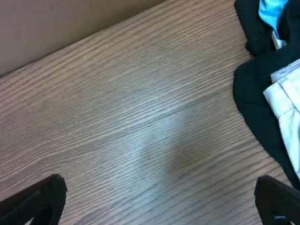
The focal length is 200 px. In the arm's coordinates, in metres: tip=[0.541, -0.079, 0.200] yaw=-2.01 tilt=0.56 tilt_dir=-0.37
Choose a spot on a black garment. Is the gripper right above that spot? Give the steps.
Black garment: at (262, 106)
Where the gripper would land: (166, 153)
Offset right in the image ≈ 0.134 m
Offset up in the image ≈ 0.067 m
Image right, in the arm's axes = (cos(yaw), sin(yaw)) = (cos(-2.01), sin(-2.01)) = (-0.425, -0.905)
Image up, in the arm's axes = (-sin(yaw), cos(yaw)) = (0.905, -0.425)
Move = offset right × image right + offset up × image up = 0.134 × (-0.425, -0.905) + 0.067 × (0.905, -0.425) = (0.004, -0.150) m
Target = tip + move = (0.541, -0.079) + (0.004, -0.150) = (0.545, -0.229) m
Length of the move = √(0.004² + (-0.150)²) = 0.150 m
Lined up (within 0.02 m)? 0.150 ≥ 0.02, so no
